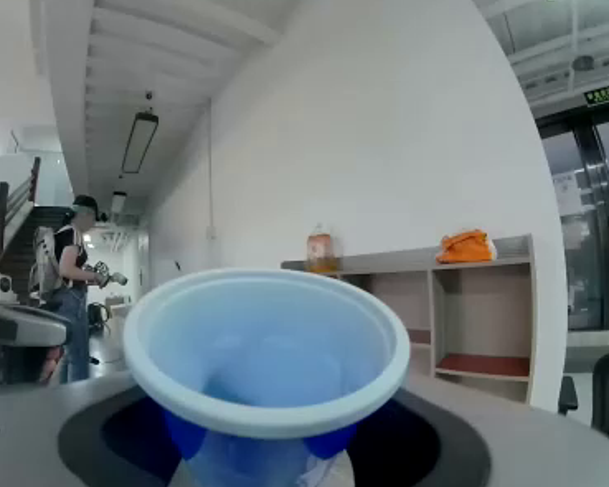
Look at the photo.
The distance from the camera to the shelf at (x=476, y=311) is 65 centimetres.
The distance from the camera to the cup at (x=264, y=360) is 10 centimetres.
The distance from the camera to the surface at (x=324, y=316) is 10 centimetres.
The distance from the camera to the surface at (x=177, y=45) is 137 centimetres.
The distance from the camera to the surface at (x=354, y=370) is 9 centimetres.
The distance from the camera to the surface at (x=218, y=86) is 191 centimetres.
A string stretched from the cup at (x=264, y=360) to the surface at (x=264, y=111) would measure 159 centimetres.
The distance from the camera to the surface at (x=385, y=231) is 87 centimetres.
